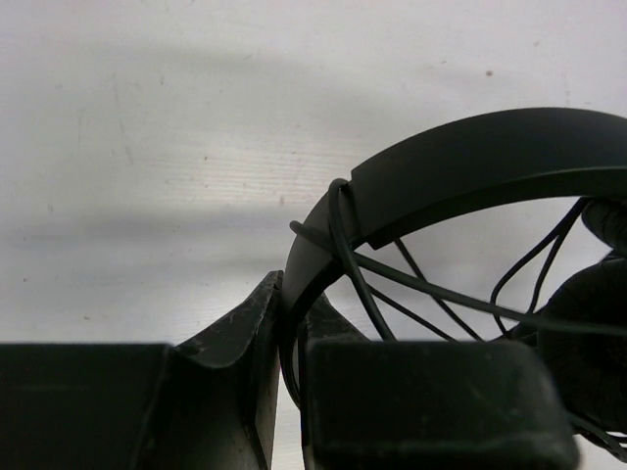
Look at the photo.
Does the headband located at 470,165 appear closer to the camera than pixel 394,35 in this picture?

yes

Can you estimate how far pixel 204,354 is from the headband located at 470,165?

The straight-line distance between the headband located at 470,165 and pixel 204,354 is 6.2 cm.

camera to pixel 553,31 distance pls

The depth of pixel 553,31 is 41.1 cm.

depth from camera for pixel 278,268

Along the camera's viewing axis, pixel 278,268 is 32.5 cm out.

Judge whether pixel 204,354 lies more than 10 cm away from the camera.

no

